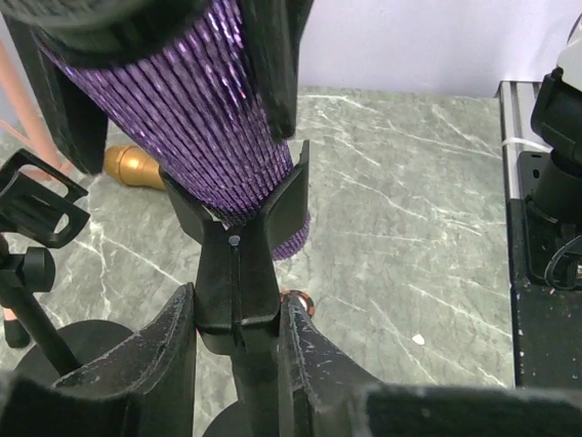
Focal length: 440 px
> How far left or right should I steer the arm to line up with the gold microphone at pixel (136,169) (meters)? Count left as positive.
0.144
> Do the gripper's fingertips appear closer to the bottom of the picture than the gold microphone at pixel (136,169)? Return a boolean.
True
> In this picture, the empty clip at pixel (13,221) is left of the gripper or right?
left
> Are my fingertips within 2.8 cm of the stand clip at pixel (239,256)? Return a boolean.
True
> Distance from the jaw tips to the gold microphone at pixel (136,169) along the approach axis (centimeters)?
31.8
